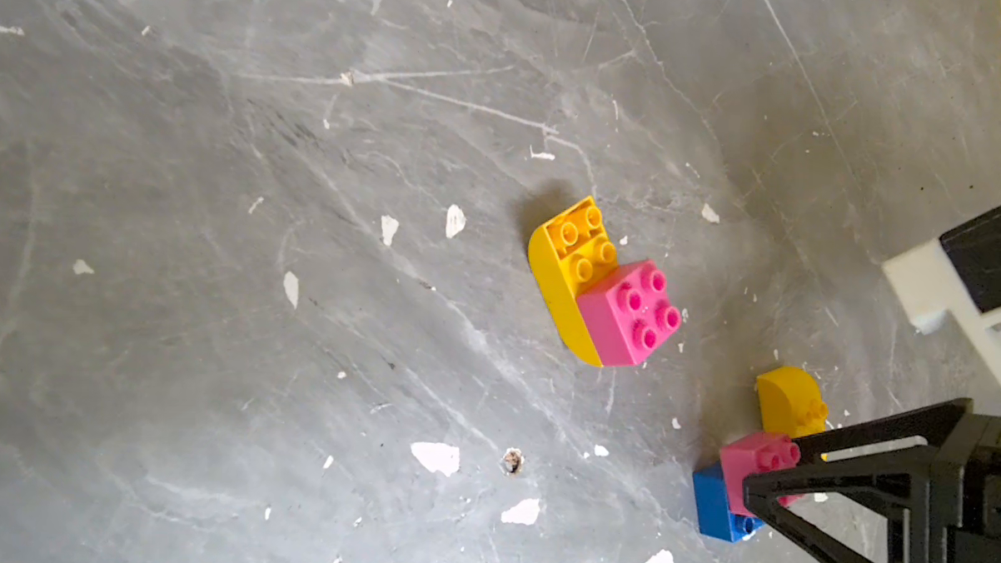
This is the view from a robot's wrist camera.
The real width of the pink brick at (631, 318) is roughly 4 centimeters.
